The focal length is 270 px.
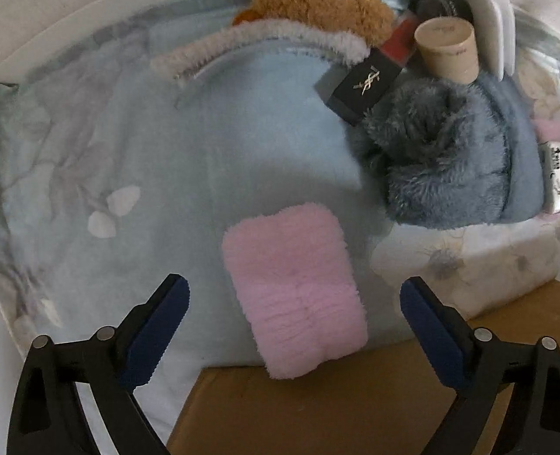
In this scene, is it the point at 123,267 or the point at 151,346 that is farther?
the point at 123,267

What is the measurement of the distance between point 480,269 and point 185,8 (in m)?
0.311

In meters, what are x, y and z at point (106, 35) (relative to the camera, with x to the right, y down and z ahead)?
(-0.146, -0.154, 0.144)

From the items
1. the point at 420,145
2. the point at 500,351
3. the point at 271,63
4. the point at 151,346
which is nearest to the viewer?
the point at 500,351

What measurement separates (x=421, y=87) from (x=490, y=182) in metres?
0.069

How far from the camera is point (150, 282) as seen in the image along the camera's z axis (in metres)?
0.181

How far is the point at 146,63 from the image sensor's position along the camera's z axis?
16.2 centimetres

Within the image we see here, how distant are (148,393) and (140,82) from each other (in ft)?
0.875

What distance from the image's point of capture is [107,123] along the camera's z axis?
0.168 meters

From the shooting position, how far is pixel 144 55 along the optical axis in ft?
0.525

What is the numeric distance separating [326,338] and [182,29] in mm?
234

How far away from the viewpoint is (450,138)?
0.365ft

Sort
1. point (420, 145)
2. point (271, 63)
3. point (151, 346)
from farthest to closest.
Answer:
point (271, 63), point (420, 145), point (151, 346)

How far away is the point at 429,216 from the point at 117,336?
0.147 metres

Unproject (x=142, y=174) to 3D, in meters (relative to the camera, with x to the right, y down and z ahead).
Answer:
(-0.099, -0.037, 0.172)

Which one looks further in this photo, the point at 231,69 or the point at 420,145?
the point at 231,69

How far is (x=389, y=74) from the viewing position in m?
0.138

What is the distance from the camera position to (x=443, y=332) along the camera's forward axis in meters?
0.070

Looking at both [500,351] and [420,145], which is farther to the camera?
[420,145]

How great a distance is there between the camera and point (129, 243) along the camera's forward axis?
178 millimetres

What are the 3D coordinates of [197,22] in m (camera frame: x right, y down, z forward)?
(-0.065, -0.154, 0.153)

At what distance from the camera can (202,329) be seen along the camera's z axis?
183mm

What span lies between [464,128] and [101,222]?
24.8cm
